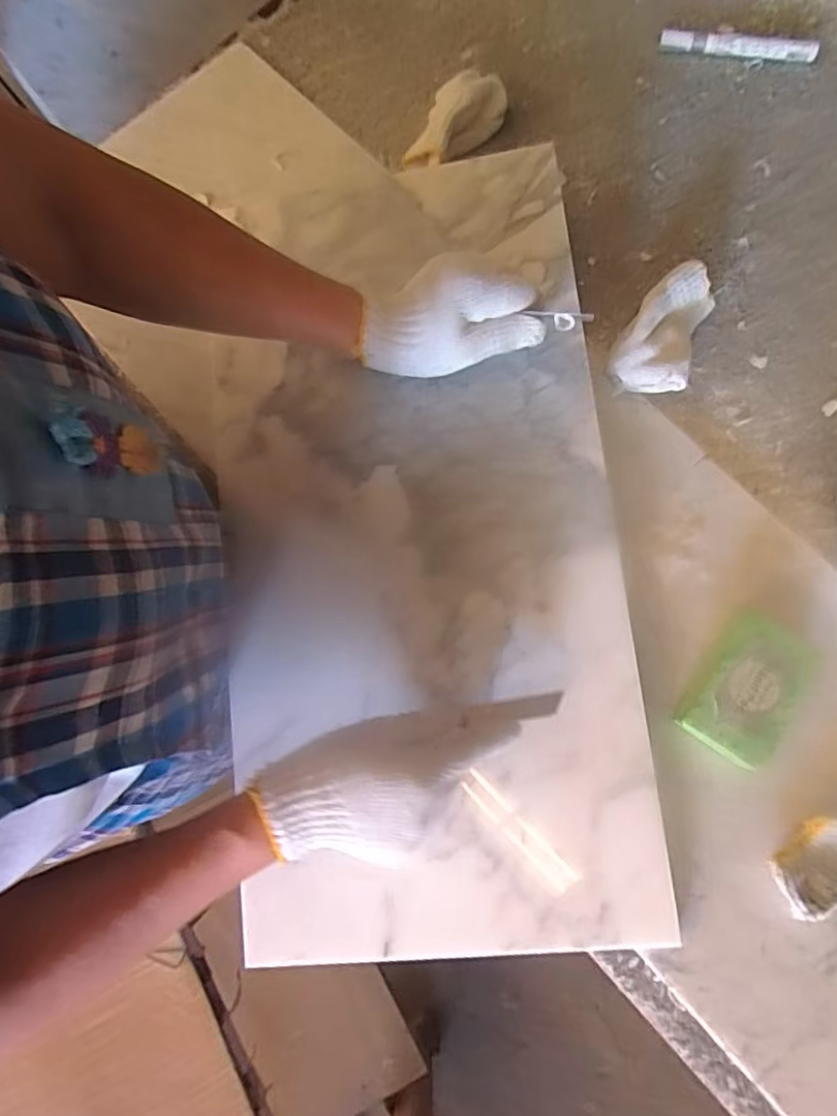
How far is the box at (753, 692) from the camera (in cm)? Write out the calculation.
Edges: (783, 624), (712, 751)
True size across the view ≈ 10.2 cm
Size in the image = √((783 − 712)² + (751 − 624)²) = 145 px
Focal length ≈ 600 px
Distance from the camera = focal length × true size ÷ size in the image = 600 × 10.2 ÷ 145 = 42.2 cm
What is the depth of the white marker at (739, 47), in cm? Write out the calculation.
Edges: (659, 38), (818, 55)
True size across the view ≈ 15.1 cm
Size in the image = √((818 − 659)² + (55 − 38)²) = 160 px
Distance from the camera = focal length × true size ÷ size in the image = 600 × 15.1 ÷ 160 = 56.6 cm
